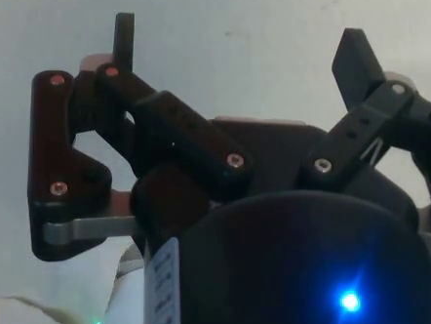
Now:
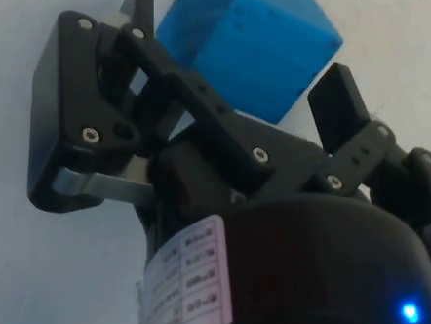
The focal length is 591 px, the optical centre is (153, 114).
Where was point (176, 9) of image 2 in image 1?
out of view
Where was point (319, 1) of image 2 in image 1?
out of view
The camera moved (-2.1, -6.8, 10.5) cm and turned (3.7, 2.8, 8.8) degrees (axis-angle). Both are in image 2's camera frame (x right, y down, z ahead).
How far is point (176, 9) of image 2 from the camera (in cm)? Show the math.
Match in image 1: out of view, so can't triangulate
Depth by eye ≈ 25.3 cm
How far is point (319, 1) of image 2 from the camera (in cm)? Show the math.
Match in image 1: out of view, so can't triangulate
Depth by eye ≈ 26.8 cm
